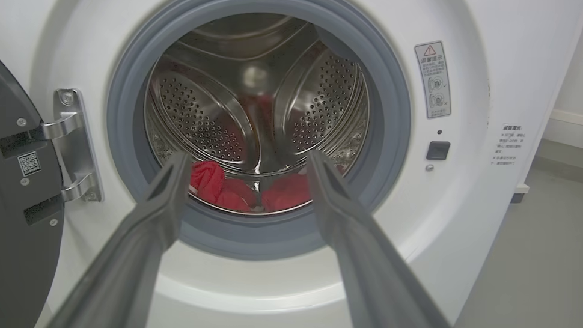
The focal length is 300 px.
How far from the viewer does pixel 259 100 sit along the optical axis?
723 millimetres

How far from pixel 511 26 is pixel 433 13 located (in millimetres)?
70

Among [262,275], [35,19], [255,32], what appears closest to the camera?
[35,19]

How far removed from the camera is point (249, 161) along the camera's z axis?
0.785 m

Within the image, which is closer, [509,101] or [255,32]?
[509,101]

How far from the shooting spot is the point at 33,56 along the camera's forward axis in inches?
9.75

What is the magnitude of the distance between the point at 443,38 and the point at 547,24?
0.091m

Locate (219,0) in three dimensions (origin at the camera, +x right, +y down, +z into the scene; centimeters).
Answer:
(-6.6, -15.2, 25.9)

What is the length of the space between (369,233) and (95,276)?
0.062 meters

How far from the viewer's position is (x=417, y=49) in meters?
0.304

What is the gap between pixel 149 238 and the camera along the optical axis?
2.95 inches

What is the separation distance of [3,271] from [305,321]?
376 mm

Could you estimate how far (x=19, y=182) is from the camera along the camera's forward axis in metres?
0.244

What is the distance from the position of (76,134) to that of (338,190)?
1.092 feet

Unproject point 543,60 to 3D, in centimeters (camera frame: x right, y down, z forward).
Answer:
(24.4, -10.1, 30.2)

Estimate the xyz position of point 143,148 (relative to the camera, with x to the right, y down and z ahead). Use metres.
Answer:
(-0.187, -0.019, 0.355)

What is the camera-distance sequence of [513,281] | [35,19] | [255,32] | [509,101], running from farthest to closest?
[513,281]
[255,32]
[509,101]
[35,19]

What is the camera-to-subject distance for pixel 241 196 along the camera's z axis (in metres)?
0.629

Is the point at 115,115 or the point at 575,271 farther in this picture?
the point at 575,271

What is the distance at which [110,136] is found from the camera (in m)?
0.312

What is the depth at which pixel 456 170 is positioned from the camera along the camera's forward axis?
0.368 metres

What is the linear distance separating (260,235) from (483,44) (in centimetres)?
33.9

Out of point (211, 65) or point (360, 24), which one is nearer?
point (360, 24)
